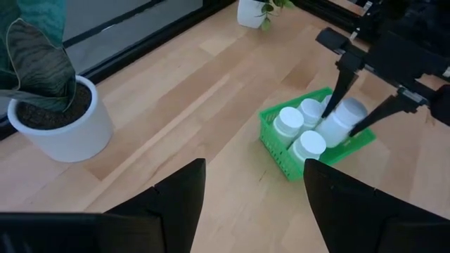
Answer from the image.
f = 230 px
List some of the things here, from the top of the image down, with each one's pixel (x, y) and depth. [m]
white plant pot: [249, 12]; 0.515 m
green leafy plant: [36, 69]; 0.185 m
white plant pot: [84, 138]; 0.285 m
green plastic basket: [293, 171]; 0.323 m

